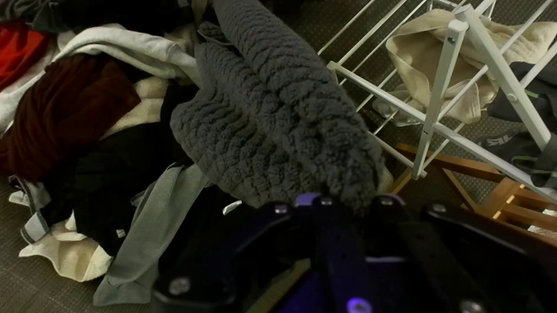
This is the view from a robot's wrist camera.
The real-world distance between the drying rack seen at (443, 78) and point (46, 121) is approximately 58 cm.
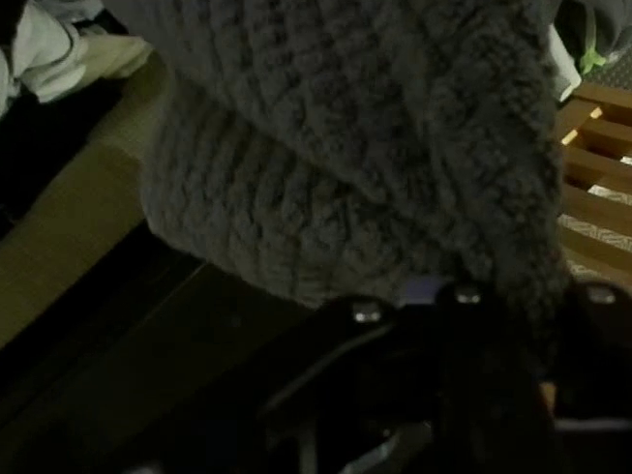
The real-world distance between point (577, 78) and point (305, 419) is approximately 50 cm.
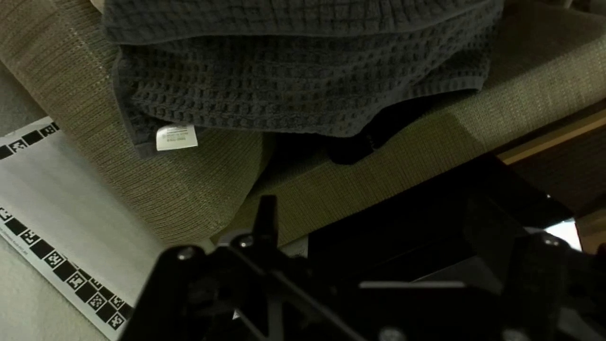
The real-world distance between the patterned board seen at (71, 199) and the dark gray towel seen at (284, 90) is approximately 31 cm.
